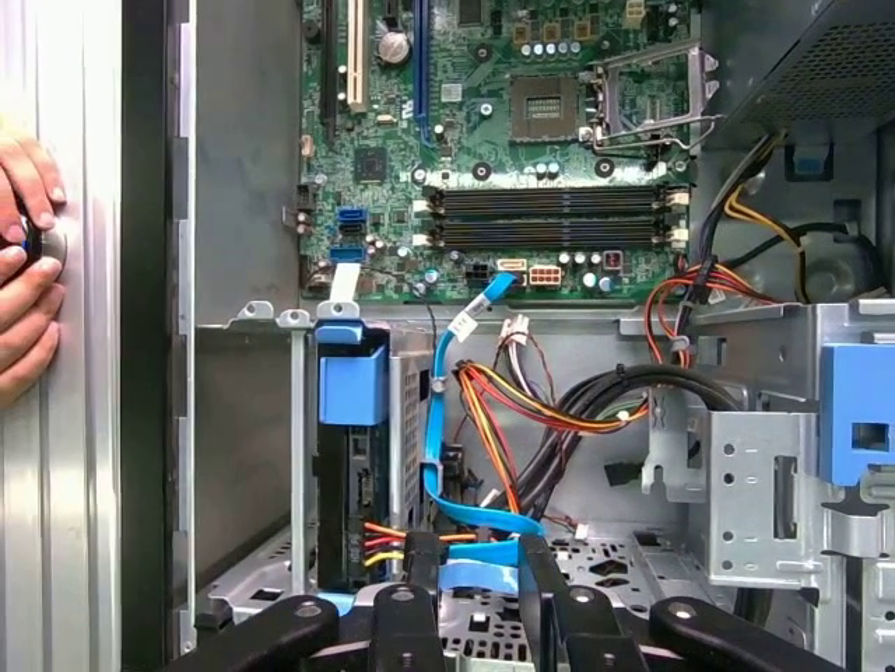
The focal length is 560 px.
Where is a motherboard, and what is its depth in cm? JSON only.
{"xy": [485, 136], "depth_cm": 35.1}
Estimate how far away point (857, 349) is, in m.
0.18
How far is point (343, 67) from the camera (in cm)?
35.2
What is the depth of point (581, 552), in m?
0.33
